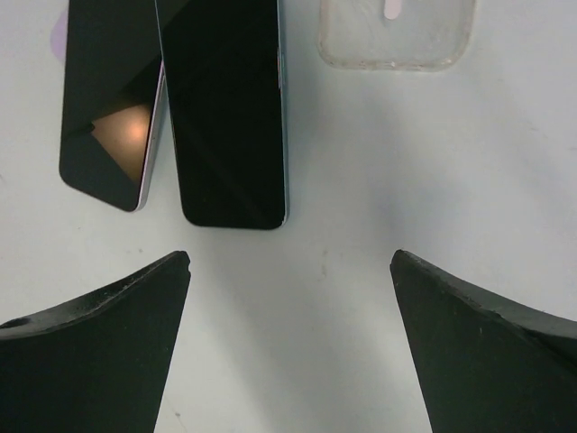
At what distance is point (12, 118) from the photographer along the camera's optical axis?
273 millimetres

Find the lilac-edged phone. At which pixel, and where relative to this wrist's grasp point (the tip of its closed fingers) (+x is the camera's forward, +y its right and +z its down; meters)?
[104, 99], offset (0.074, -0.120, -0.093)

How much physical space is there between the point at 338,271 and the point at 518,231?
9.4 centimetres

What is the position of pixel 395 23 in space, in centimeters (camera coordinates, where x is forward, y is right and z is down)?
(17.2, 5.1, -9.7)

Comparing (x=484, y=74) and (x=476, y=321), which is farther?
(x=484, y=74)

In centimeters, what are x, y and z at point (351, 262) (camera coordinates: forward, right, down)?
(20.2, 3.3, 2.5)

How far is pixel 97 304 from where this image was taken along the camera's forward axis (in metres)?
0.09

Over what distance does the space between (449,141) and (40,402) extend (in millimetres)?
181

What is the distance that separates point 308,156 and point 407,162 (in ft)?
0.17

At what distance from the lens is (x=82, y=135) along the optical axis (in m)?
0.24

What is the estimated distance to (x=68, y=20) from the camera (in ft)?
0.71

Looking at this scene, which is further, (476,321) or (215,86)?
(215,86)

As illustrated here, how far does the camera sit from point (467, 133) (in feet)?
0.56

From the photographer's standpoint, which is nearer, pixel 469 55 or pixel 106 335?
pixel 106 335

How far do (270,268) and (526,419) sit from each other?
0.535 ft

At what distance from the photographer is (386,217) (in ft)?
0.63

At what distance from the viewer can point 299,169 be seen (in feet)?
0.66

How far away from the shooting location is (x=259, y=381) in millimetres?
237
